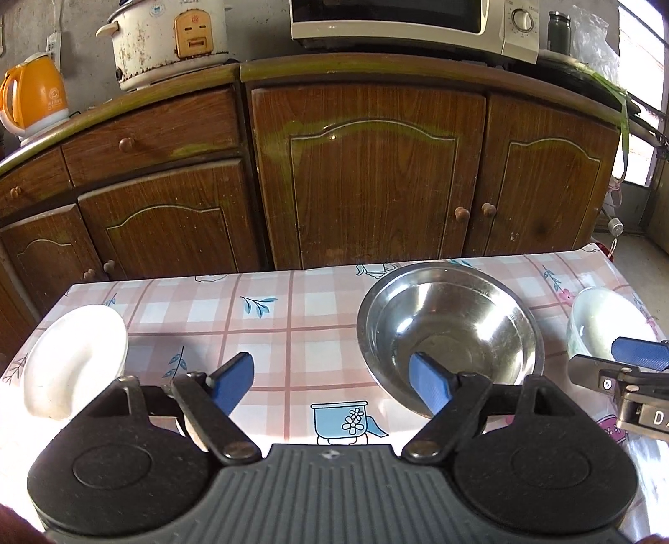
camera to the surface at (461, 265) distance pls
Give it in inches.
11.9 inches
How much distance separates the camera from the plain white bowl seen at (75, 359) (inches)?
10.1 inches
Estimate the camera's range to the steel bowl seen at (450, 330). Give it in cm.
28.9 centimeters
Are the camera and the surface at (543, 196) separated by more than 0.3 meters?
Yes
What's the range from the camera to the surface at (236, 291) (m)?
0.361 meters
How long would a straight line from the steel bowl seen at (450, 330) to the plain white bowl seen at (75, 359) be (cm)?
41.0 centimeters
